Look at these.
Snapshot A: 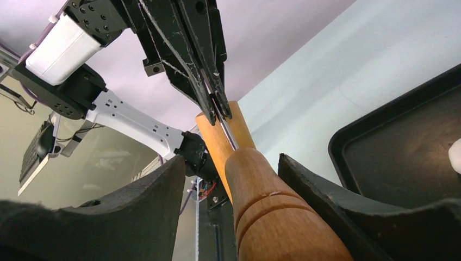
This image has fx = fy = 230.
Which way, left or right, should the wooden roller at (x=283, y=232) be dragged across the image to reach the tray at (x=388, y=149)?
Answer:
right
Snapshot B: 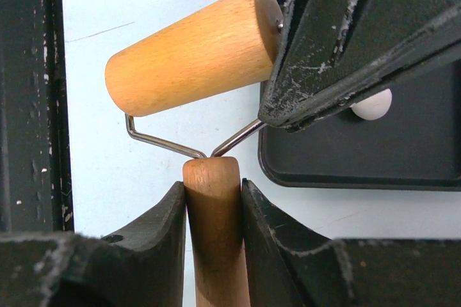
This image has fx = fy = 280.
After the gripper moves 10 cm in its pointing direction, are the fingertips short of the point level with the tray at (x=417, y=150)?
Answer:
yes
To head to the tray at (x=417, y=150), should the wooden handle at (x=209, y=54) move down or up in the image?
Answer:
down
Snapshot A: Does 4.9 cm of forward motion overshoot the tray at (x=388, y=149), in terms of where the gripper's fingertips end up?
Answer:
no
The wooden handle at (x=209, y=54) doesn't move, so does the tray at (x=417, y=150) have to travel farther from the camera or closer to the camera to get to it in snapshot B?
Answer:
closer
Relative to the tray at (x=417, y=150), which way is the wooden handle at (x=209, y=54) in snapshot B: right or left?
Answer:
left
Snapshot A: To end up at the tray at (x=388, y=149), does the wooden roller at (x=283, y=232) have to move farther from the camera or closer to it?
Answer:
farther
